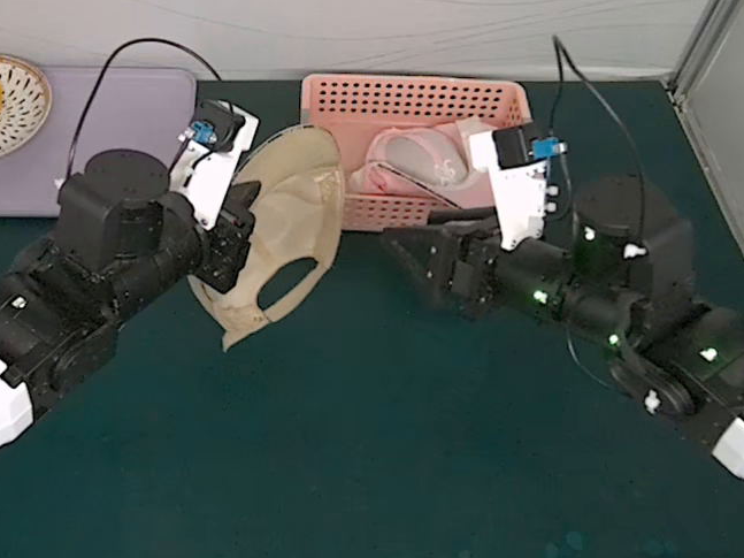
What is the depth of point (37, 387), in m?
0.503
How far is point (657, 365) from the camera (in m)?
0.532
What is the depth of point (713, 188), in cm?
115.2
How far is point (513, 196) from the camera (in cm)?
63.4
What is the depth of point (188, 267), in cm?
62.4
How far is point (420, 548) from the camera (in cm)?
82.8
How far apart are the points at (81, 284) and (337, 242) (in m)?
0.390
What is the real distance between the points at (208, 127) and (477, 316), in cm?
25.2
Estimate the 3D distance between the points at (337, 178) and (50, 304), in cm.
38.7
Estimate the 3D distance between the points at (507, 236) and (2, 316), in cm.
36.5
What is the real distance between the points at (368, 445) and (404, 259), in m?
0.300
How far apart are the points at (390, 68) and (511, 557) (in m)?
0.681
